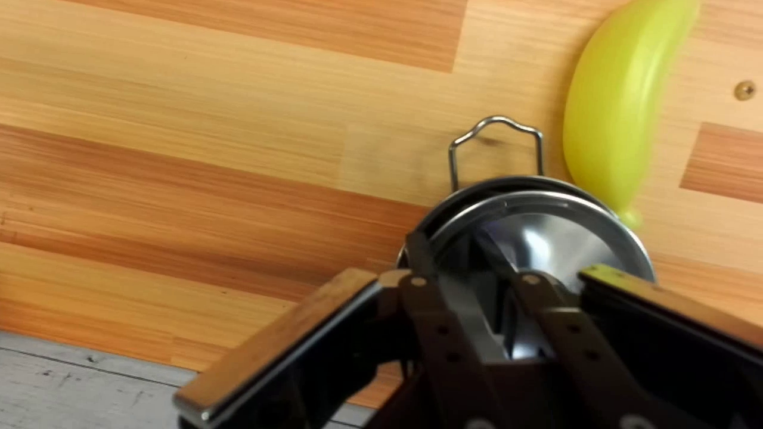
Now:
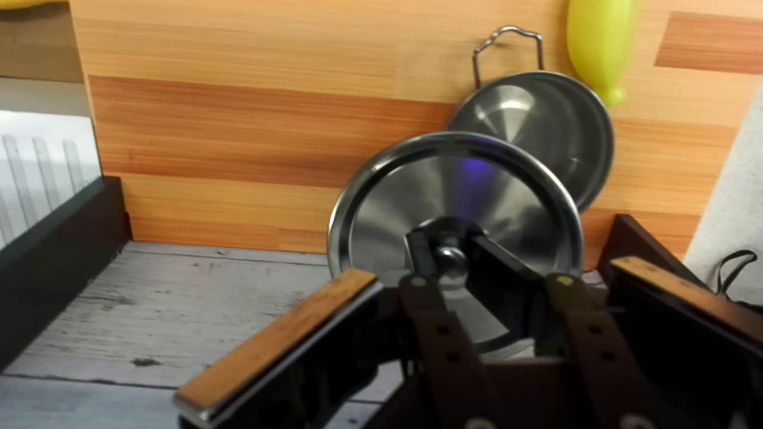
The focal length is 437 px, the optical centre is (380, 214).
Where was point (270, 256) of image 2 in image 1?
[155, 374]
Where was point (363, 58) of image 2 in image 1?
[305, 135]
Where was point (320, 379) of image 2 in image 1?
on the gripper
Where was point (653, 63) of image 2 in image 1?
[679, 184]
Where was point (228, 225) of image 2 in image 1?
[111, 324]
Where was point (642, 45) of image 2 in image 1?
[663, 160]
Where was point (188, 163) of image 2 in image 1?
[73, 238]
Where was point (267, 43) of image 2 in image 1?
[189, 103]
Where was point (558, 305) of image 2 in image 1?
on the gripper
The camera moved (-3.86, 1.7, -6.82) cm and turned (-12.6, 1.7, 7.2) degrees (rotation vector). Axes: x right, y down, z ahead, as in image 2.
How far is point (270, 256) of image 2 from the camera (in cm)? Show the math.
Same point in image 1: (155, 374)
Lens distortion: small
Without the rotation = (155, 374) rotated by (12.6, -1.7, -7.2) degrees = (168, 299)
Disparity in x = 168 - 270 = -102 px
Pixels from centre = 168 - 380 = -212 px
Depth = (focal length · move right - pixels from centre · move ahead) / disparity = (437 · (-3.86) - (-212) · (-6.82)) / (-102) = (-1686.82 - 1445.84) / (-102) = -3132.66 / (-102) = 30.7 cm
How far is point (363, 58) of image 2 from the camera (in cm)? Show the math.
Same point in image 1: (305, 135)
Lens distortion: small
Without the rotation = (305, 135) rotated by (12.6, -1.7, -7.2) degrees = (270, 41)
Disparity in x = 270 - 363 = -93 px
Pixels from centre = 270 - 380 = -110 px
Depth = (focal length · move right - pixels from centre · move ahead) / disparity = (437 · (-3.86) - (-110) · (-6.82)) / (-93) = (-1686.82 - 750.2) / (-93) = -2437.02 / (-93) = 26.2 cm
